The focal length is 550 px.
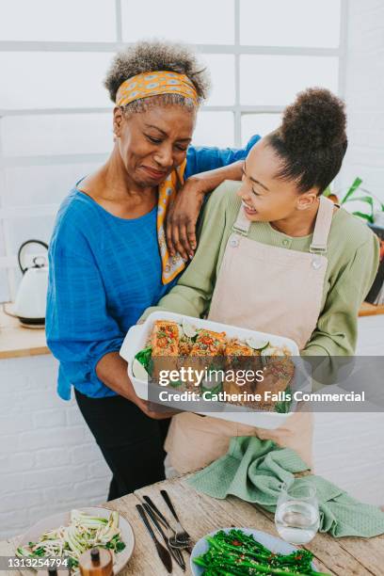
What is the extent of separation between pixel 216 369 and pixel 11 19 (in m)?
1.92

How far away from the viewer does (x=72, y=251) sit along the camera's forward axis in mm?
1411

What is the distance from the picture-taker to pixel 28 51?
2381 mm

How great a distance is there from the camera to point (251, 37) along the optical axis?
279cm

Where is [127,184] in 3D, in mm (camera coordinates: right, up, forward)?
(-179, 287, 1520)

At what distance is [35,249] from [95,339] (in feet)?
4.02

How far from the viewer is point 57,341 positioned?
150 centimetres

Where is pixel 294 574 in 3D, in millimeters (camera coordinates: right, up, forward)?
(189, -530, 1011)

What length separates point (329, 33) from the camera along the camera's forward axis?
294cm

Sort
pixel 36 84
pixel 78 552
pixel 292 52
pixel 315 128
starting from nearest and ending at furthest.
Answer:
pixel 78 552 < pixel 315 128 < pixel 36 84 < pixel 292 52

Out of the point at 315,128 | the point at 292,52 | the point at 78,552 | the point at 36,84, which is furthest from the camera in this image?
the point at 292,52

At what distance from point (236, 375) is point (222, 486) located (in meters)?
0.31

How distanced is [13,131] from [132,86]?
1.27 m

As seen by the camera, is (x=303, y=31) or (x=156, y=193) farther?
(x=303, y=31)

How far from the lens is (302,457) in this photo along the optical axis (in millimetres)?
1583

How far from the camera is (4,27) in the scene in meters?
2.33

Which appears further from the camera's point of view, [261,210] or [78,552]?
[261,210]

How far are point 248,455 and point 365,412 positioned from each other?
61.9 inches

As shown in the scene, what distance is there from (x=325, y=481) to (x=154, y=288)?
0.69 m

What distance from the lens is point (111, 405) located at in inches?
64.7

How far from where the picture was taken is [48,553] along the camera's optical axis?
3.51 ft

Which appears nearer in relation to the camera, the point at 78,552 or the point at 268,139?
the point at 78,552

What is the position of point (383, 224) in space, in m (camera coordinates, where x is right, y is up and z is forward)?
(0.96, 0.32, 2.74)
